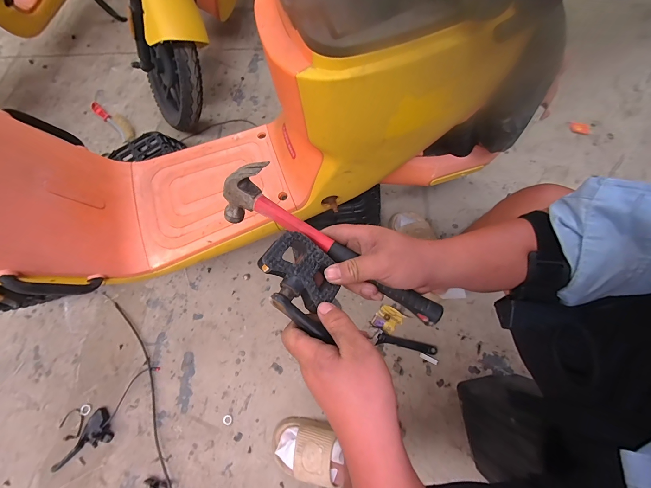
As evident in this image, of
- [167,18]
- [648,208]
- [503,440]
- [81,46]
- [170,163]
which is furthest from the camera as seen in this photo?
[81,46]

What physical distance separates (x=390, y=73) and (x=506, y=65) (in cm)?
21.9

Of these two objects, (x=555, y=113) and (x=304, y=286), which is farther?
(x=555, y=113)

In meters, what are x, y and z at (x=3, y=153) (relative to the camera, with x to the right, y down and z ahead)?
(-0.504, -0.142, 0.458)

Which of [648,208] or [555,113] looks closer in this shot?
[648,208]

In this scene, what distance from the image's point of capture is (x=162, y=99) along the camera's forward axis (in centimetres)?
111.3

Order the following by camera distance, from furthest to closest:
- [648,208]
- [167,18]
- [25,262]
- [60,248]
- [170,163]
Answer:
[167,18] → [170,163] → [60,248] → [25,262] → [648,208]

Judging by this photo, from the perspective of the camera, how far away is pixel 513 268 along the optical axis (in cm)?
29.6

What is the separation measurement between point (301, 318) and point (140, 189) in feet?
1.935

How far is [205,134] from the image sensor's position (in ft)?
3.669

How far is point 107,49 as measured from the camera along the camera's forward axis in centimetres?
131.7

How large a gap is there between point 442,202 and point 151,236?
34.62 inches

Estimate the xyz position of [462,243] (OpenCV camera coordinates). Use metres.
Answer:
(0.145, -0.001, 0.308)

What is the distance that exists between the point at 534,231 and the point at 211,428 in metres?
0.838

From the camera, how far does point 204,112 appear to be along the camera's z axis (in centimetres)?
116.8

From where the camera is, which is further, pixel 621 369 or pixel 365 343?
pixel 621 369

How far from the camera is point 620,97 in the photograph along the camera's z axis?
1322 mm

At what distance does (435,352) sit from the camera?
2.659 ft

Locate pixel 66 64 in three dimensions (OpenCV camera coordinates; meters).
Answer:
(-1.152, -0.799, 1.299)

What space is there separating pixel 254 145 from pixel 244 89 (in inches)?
27.15

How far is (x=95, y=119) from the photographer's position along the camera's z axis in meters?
1.163

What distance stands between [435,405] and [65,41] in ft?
6.894

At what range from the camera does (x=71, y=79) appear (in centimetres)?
127.1
